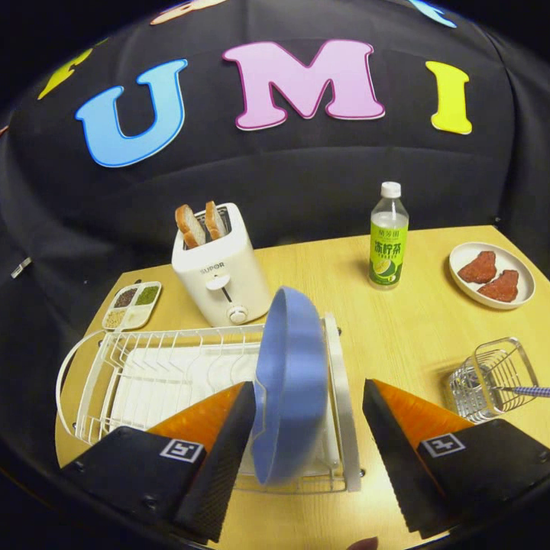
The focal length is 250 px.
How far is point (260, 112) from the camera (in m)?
0.40
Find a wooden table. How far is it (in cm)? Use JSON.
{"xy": [425, 321], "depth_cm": 37.5}
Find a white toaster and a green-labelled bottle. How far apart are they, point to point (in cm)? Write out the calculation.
White toaster: pixel (217, 275), depth: about 32.4 cm
Green-labelled bottle: pixel (388, 237), depth: about 35.6 cm
Offset in the image plane: about 25.2 cm
Depth offset = 35.6 - 32.4 = 3.2 cm
Straight-line distance = sqrt(offset in the image plane^2 + depth offset^2) = sqrt(25.2^2 + 3.2^2) = 25.4 cm
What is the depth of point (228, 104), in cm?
37.2
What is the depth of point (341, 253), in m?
0.53
